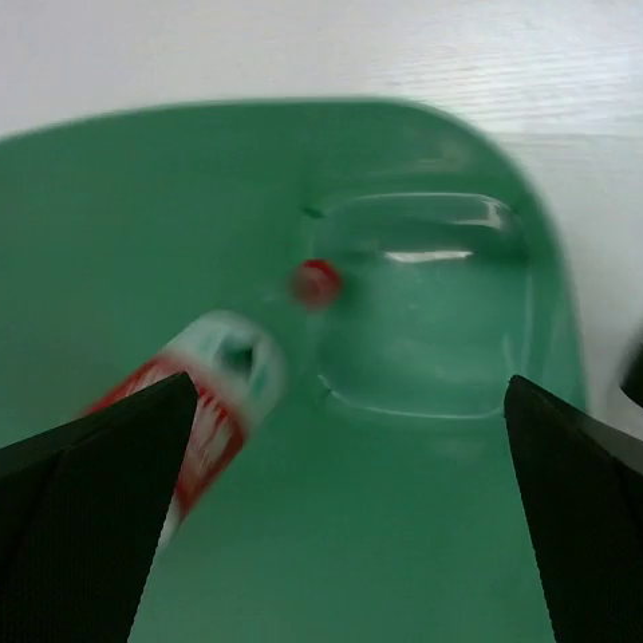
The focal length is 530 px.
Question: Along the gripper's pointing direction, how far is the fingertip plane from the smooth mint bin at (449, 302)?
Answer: 17.0 cm.

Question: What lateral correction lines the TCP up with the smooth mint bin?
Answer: 6.0 cm right.

